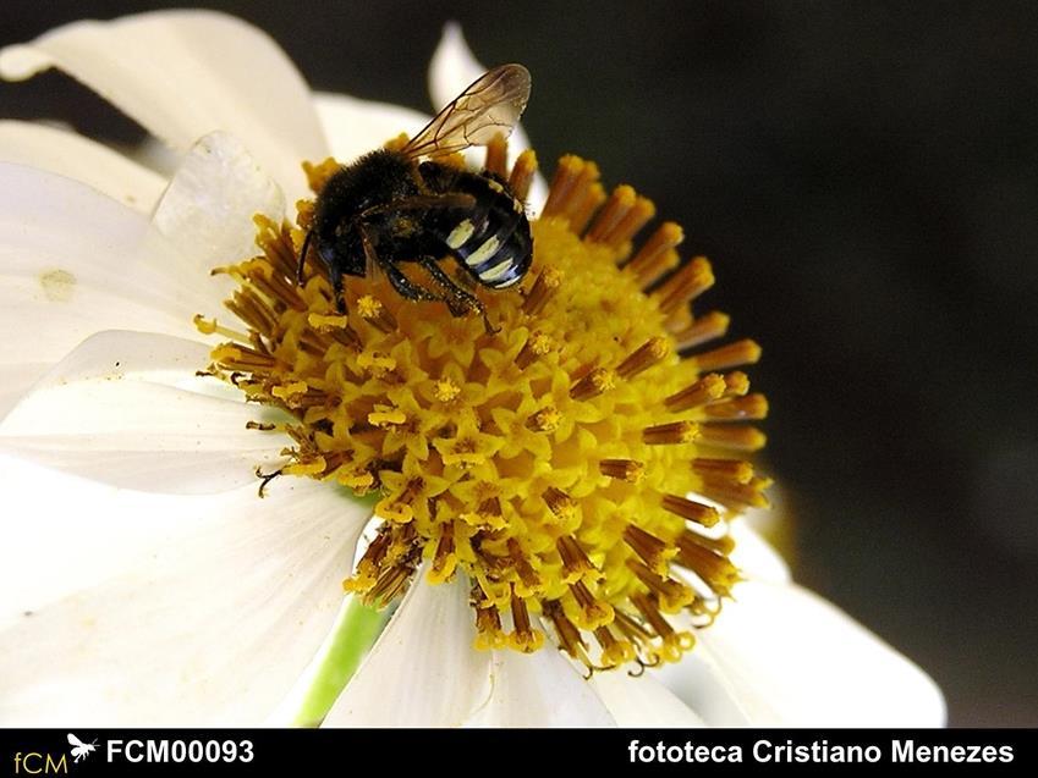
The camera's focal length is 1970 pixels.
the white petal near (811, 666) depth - 3.0 in.
